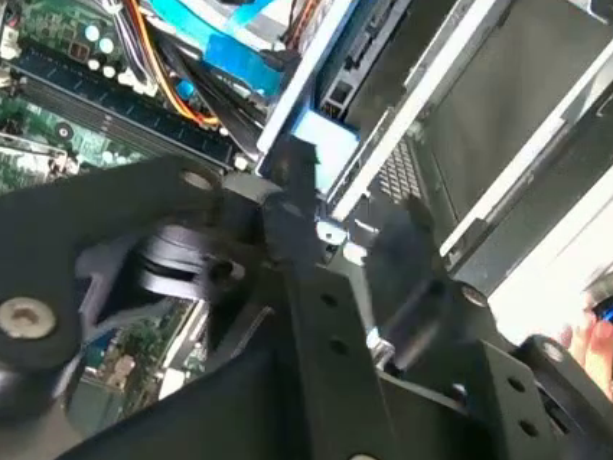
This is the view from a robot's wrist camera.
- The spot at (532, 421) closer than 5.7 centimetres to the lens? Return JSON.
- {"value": false}
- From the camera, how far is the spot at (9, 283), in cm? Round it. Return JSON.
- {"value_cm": 7}
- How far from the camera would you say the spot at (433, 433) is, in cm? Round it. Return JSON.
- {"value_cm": 8}
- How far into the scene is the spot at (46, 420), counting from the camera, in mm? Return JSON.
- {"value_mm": 67}
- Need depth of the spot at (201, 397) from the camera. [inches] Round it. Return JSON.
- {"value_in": 3}
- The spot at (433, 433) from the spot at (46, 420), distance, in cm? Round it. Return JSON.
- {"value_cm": 5}
